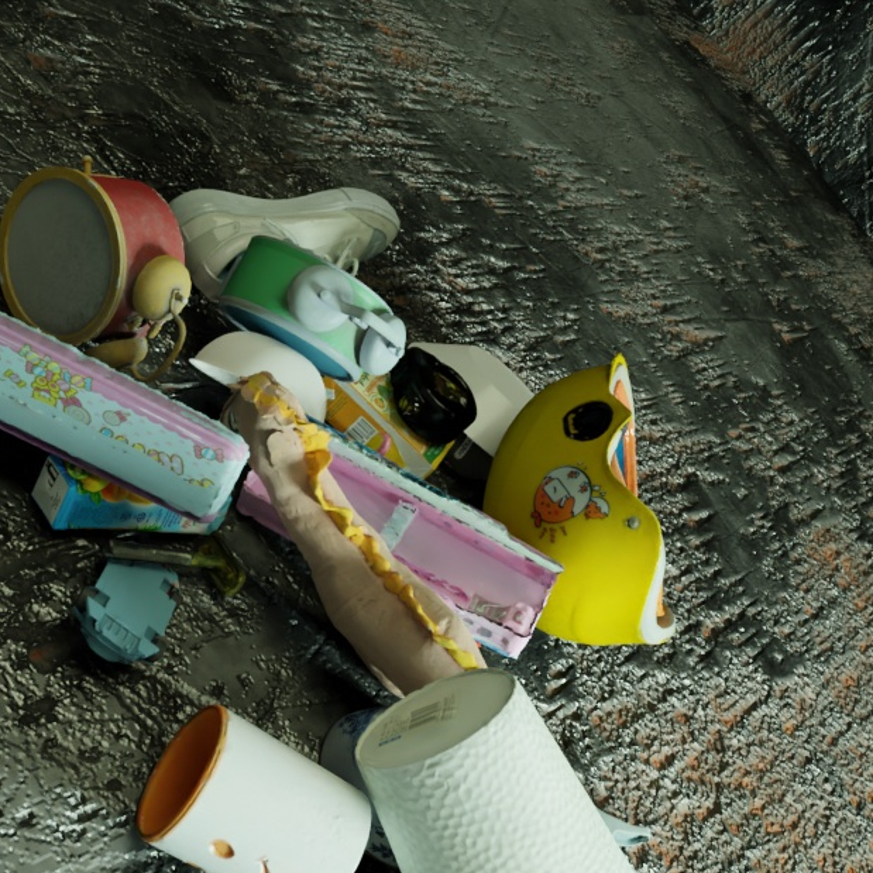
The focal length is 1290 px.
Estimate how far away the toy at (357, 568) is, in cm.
83.0
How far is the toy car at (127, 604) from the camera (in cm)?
78.3
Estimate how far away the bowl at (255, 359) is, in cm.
94.7
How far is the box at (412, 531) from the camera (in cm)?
91.3
